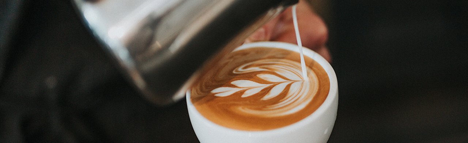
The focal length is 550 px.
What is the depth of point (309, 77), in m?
0.365
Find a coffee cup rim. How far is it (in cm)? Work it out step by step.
Position in the image: (293, 125)
Edge pixels: (192, 123), (333, 73)
Span in the image = sqrt((333 - 192)^2 + (123 - 73)^2) = 150 px
Real span: about 9.4 cm
Depth = focal length * real span / span in the image = 550 * 9.4 / 150 = 34.5 cm
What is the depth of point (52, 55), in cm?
44.4
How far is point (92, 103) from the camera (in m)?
0.468
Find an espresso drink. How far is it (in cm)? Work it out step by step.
Position in the image: (260, 89)
Edge pixels: (191, 97), (329, 83)
Span in the image = sqrt((329 - 191)^2 + (97 - 83)^2) = 139 px
Real span: about 9.1 cm
Depth = focal length * real span / span in the image = 550 * 9.1 / 139 = 36.0 cm
